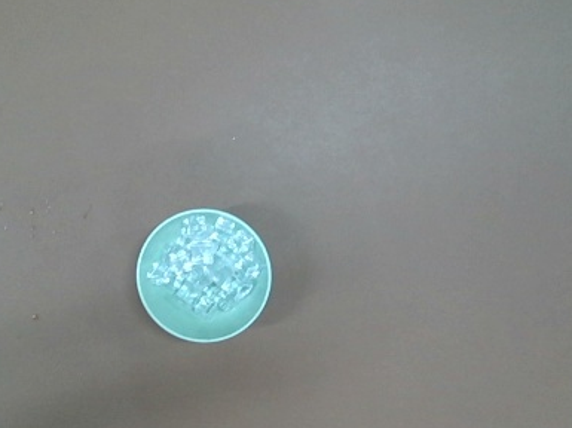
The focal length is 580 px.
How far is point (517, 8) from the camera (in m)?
0.592
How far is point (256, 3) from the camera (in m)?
0.587
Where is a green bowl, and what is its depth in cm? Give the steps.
Pixel: (177, 318)
Opposite edges: (137, 275), (271, 275)
Size in pixels = 271 - 137 = 134 px
Physical size ~ 13.5 cm
Distance = focal length * physical size / size in pixels = 580 * 13.5 / 134 = 58.4 cm
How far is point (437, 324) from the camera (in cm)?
63.5
